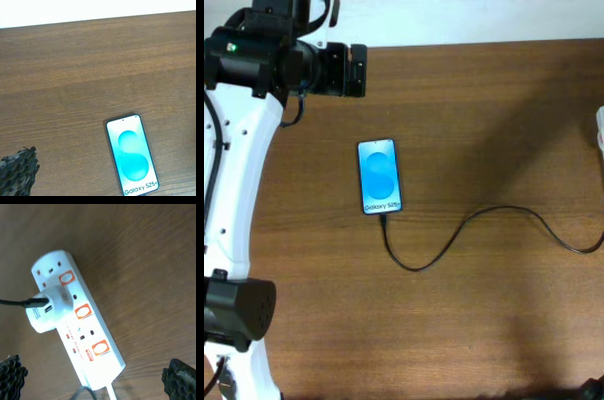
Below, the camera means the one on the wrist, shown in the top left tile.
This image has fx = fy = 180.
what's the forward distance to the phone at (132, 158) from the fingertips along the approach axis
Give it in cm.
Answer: 20.0
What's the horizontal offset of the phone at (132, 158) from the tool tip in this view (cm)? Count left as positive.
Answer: -2.2
